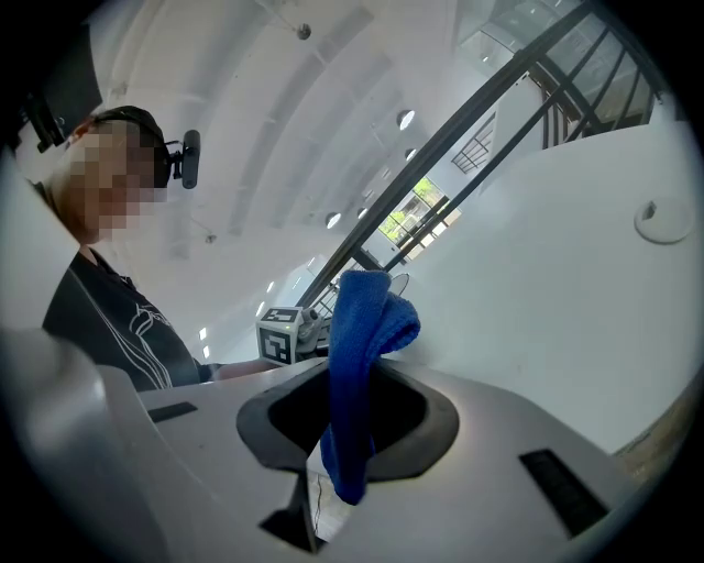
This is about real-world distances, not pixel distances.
est. distance the spot at 272,219 to the spot at 343,177: 2.76 metres
farther item, the spot at 226,262 vs the spot at 343,177: the spot at 343,177
the spot at 237,199 camera range: 2.99 metres
depth to the spot at 230,256: 3.40 metres
